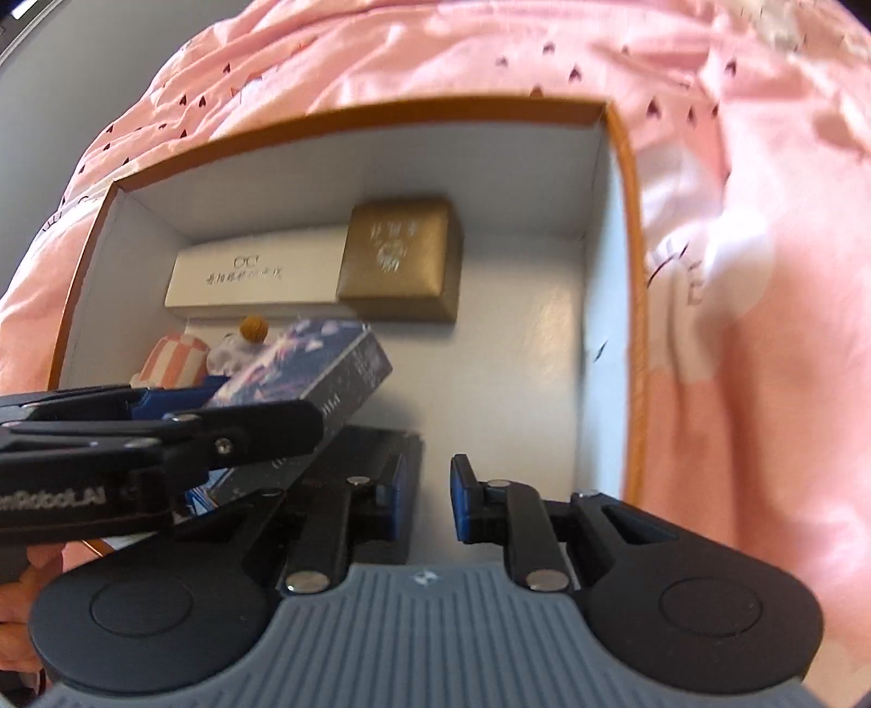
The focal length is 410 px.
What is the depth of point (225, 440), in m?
0.102
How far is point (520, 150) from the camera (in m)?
0.160
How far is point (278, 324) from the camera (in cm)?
25.5
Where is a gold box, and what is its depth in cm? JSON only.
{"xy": [403, 249], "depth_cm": 20.4}
